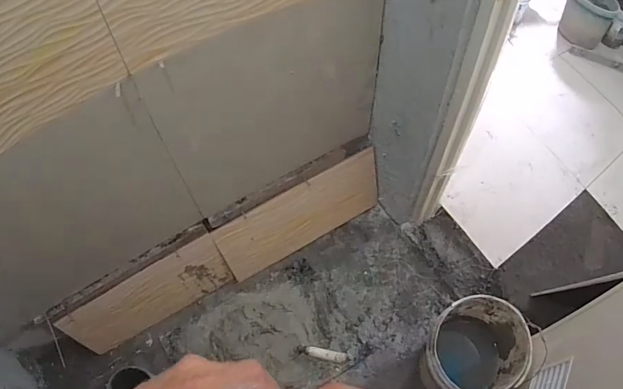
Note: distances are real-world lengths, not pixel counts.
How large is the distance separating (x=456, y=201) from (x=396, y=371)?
26.30 inches

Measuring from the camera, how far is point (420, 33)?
36.98 inches

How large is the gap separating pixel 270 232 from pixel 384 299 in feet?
1.58

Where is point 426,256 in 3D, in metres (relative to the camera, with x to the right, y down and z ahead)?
(0.426, 0.230, 1.553)

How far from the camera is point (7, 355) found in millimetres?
1195

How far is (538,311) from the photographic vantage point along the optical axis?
1.39 m

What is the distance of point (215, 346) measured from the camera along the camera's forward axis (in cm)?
140.9

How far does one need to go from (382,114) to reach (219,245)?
2.182ft

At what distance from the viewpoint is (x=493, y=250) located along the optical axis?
1.47 metres

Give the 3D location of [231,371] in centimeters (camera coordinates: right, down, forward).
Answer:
(-5.5, 11.9, 27.0)

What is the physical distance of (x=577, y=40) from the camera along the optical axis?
2032mm

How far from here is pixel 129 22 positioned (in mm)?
671

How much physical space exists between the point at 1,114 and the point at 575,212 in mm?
1880

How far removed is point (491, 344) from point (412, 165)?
699 millimetres

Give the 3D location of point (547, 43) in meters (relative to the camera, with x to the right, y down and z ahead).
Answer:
(1.372, -0.915, 2.151)

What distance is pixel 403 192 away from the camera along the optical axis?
1.47 metres

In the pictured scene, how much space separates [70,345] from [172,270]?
520 mm

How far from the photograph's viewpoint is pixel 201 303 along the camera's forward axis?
150.8 cm
